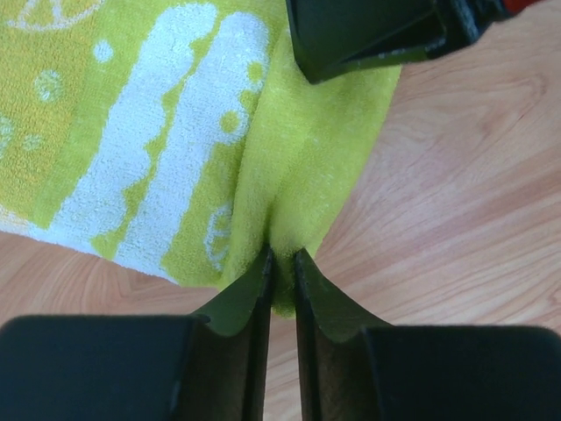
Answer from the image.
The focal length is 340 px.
pixel (315, 236) distance to camera (mm): 137
depth to pixel (433, 178) (mm): 149
sensor-to-pixel (534, 98) distance (mm): 143
pixel (174, 131) camera depth (mm): 135
sensor-to-pixel (32, 160) distance (mm): 135
camera depth of pixel (199, 274) (mm): 141
range pixel (199, 274) to pixel (32, 160) (mm): 80
pixel (181, 196) depth from viewpoint (mm): 136
